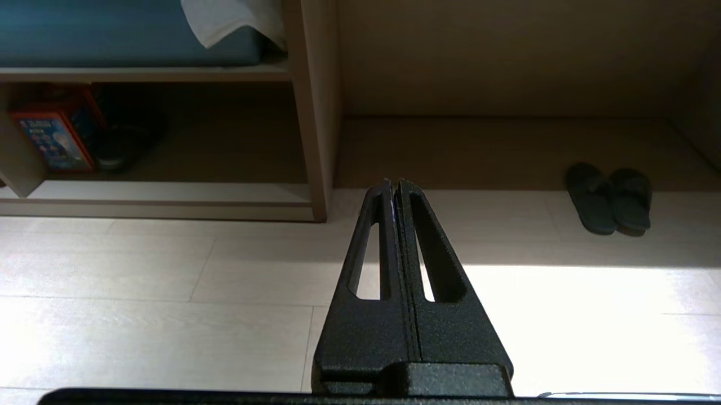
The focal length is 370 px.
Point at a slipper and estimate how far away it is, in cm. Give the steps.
Pixel: (589, 187)
Edges: (575, 207), (612, 190)
Span in pixels = sqrt((612 - 575)^2 + (207 - 190)^2) = 41 px
Physical span: about 11.8 cm
Distance from the camera = focal length * physical span / span in pixels = 370 * 11.8 / 41 = 106.5 cm
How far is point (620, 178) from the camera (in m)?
1.059
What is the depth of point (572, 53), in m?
1.154
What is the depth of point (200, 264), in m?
0.917
